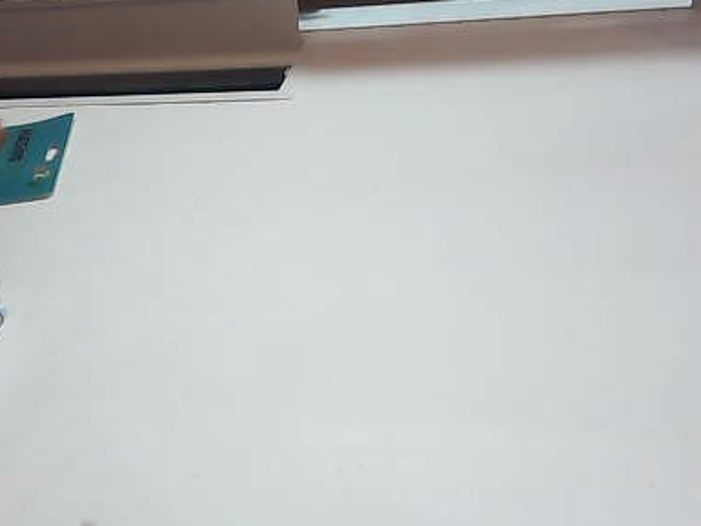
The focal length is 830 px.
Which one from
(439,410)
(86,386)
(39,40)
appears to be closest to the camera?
(439,410)

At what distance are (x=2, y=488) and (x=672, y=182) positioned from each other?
1.145 ft

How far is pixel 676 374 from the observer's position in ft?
1.054

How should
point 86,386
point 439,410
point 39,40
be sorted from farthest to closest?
point 39,40
point 86,386
point 439,410

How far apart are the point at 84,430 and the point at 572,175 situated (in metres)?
0.287

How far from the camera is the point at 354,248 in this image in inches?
16.26

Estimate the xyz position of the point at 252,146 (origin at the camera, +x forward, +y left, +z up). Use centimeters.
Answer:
(52.7, 6.3, 7.5)

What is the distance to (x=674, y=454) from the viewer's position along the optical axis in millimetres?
288

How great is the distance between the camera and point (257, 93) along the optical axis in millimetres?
604

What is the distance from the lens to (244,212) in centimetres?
45.5

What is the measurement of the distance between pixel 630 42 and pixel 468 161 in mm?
215

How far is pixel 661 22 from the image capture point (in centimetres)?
64.9

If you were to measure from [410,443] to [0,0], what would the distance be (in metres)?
0.585

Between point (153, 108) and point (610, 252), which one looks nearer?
point (610, 252)

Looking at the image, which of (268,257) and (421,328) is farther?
(268,257)

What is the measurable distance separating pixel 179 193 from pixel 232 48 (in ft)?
0.799

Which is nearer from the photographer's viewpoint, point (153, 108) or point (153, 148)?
point (153, 148)

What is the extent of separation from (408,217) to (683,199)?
135 mm

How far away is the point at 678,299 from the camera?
35.9 centimetres

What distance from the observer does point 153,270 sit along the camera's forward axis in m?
0.412

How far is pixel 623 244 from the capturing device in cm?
39.7

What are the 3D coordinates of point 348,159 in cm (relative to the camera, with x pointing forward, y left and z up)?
(49.9, 0.1, 6.3)

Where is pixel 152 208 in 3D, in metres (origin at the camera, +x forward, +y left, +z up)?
(0.467, 0.114, 0.031)
